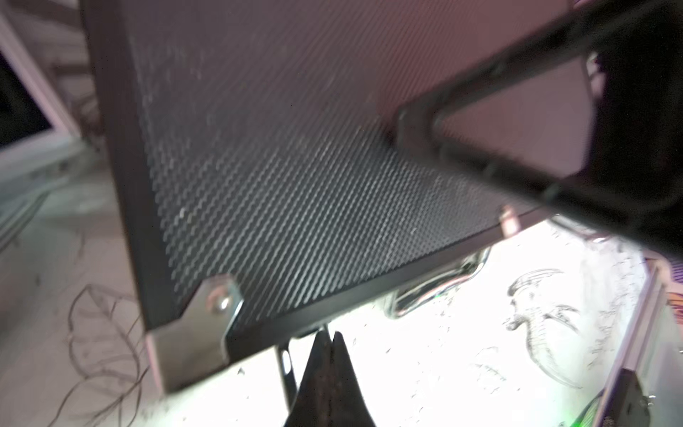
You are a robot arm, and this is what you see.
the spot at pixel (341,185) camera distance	3.1 inches
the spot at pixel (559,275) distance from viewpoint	10.0 inches
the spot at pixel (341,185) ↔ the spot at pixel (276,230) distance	1.0 inches
